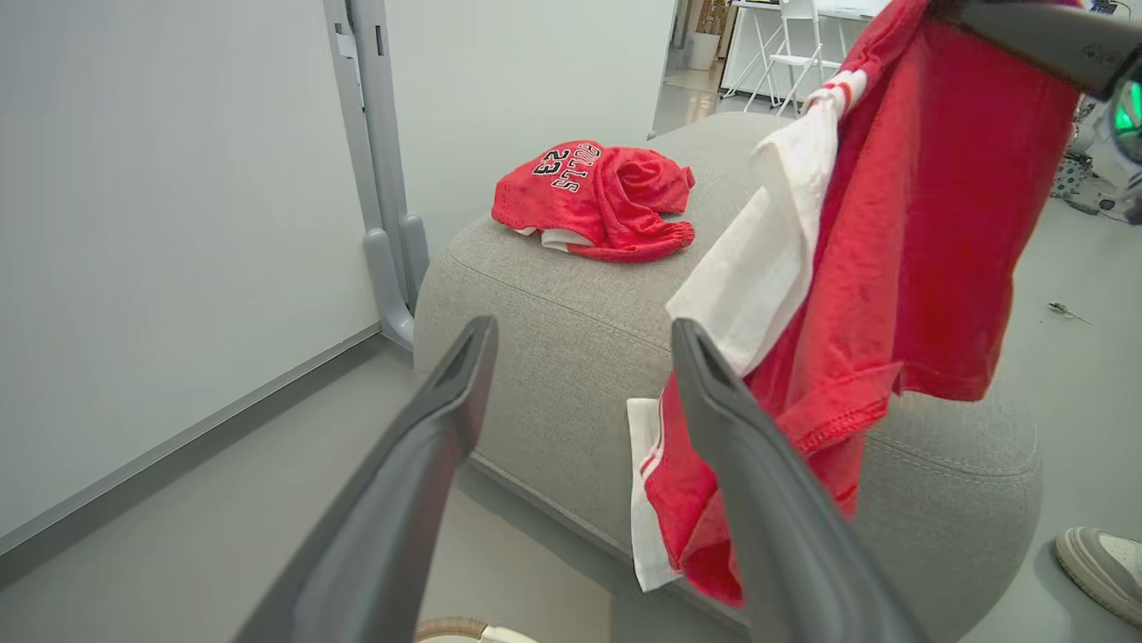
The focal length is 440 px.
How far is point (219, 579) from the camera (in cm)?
48.3
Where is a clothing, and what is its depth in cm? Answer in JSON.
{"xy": [589, 195], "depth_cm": 39.9}
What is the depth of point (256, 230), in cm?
53.3
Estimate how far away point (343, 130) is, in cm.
57.7
